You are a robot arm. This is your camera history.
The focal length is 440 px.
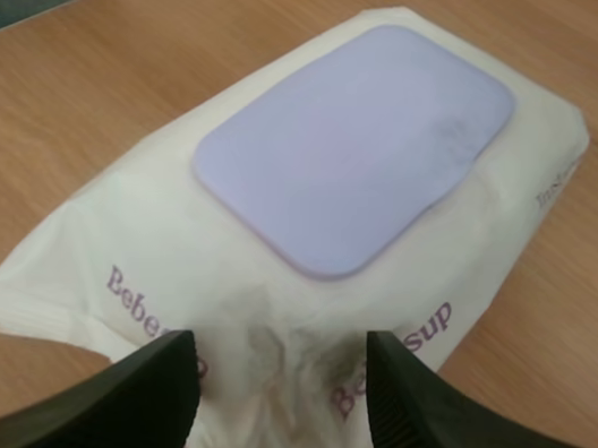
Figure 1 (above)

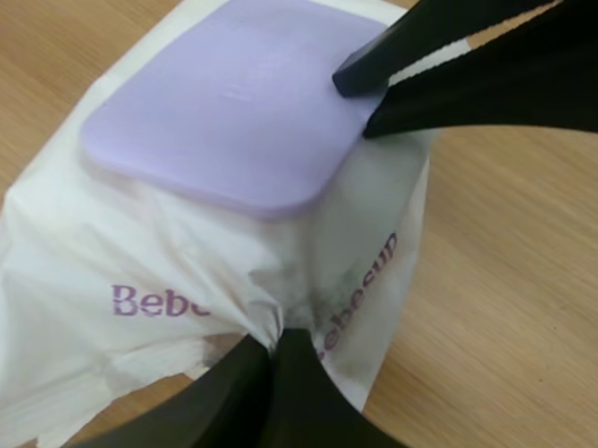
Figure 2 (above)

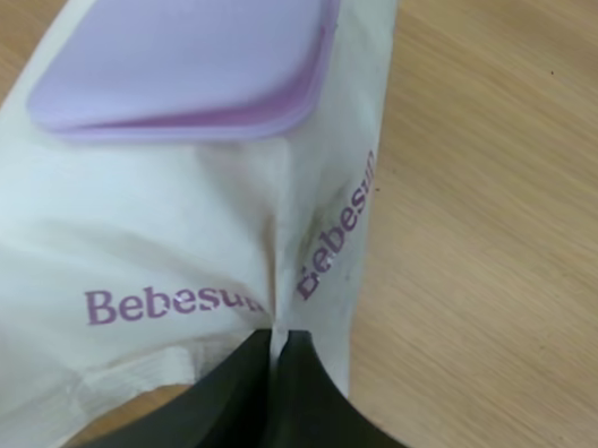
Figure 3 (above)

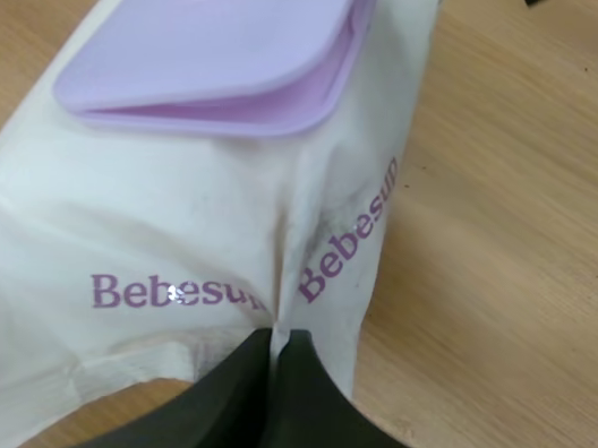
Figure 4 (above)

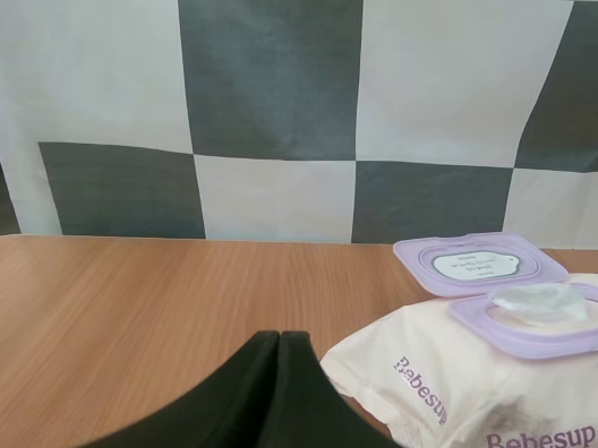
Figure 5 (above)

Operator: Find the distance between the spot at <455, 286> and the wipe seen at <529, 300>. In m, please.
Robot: about 0.048 metres
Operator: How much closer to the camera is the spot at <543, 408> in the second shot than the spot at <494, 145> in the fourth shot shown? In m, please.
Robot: 0.047 metres
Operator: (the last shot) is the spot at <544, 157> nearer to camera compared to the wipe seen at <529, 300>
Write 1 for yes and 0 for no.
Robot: 0
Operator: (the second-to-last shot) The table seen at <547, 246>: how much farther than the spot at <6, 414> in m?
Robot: about 0.054 metres
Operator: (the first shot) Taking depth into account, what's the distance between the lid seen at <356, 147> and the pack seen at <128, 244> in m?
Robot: about 0.076 metres
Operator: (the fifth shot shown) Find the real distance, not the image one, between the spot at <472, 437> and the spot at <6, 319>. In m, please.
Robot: about 0.342 metres
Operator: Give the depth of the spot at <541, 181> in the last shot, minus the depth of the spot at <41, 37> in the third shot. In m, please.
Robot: 0.196 metres
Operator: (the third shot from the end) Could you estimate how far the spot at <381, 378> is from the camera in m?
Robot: about 0.170 metres
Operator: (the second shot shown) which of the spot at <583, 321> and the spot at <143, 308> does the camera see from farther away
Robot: the spot at <583, 321>
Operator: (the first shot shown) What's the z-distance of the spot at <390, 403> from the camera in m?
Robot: about 0.087 metres
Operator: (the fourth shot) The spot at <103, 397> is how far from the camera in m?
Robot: about 0.158 metres
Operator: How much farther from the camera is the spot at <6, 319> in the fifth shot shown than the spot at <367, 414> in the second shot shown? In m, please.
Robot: 0.180 metres
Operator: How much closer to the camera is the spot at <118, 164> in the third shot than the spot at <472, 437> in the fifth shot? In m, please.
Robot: 0.077 metres
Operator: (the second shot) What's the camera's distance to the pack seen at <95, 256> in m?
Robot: about 0.114 metres
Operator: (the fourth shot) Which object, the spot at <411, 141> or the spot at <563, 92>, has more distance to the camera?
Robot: the spot at <563, 92>
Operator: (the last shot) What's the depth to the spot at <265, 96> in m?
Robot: about 0.397 metres
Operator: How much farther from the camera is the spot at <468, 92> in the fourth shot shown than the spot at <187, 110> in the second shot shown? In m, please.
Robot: 0.121 metres
